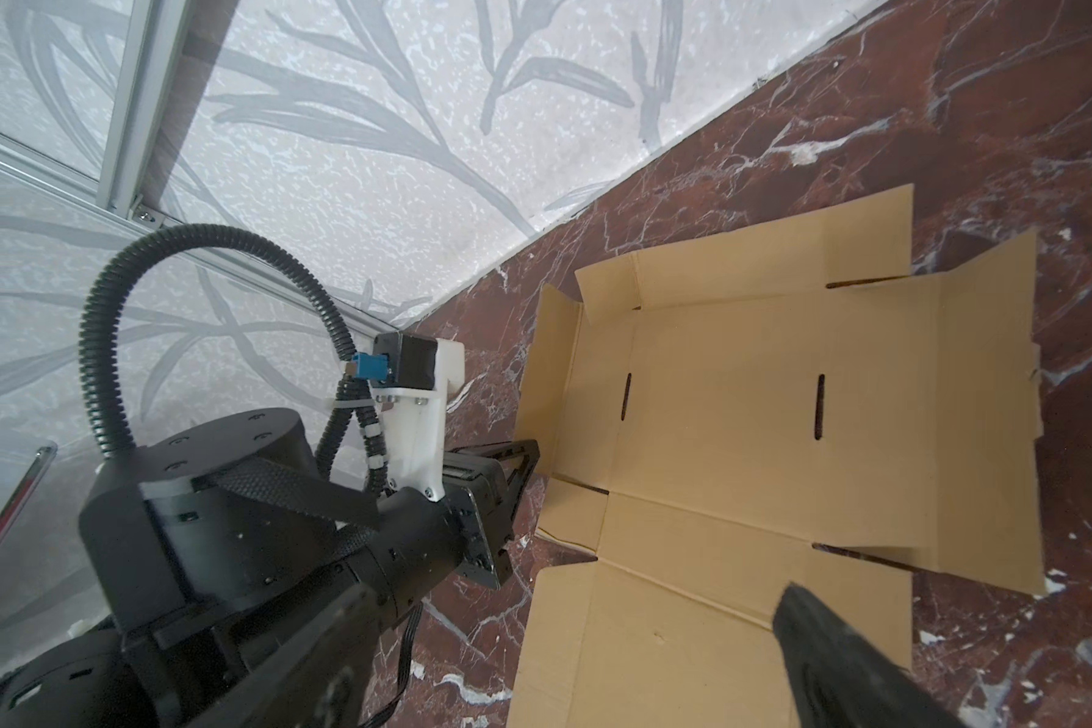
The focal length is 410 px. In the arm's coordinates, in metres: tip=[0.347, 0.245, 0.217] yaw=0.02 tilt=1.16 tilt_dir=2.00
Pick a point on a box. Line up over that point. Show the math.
Box: pixel (770, 398)
Spot straight below the gripper: (820, 617)
Gap right in the image ≈ 0.004 m
Gap up in the image ≈ 0.124 m
Image right, in the arm's axes = (cos(yaw), sin(yaw)) = (cos(0.02), sin(0.02)) = (1.000, 0.020)
Image up, in the arm's axes = (-sin(yaw), cos(yaw)) = (-0.020, 1.000)
Move = gap right · image right + gap up · image up = 0.004 · (1.000, 0.020) + 0.124 · (-0.020, 1.000) = (0.002, 0.124) m
Goal = tip + move = (0.347, 0.245) + (0.002, 0.124) = (0.349, 0.369) m
Distance to move = √(0.002² + 0.124²) = 0.124 m
Lined up already (within 0.02 m)? 0.124 ≥ 0.02, so no
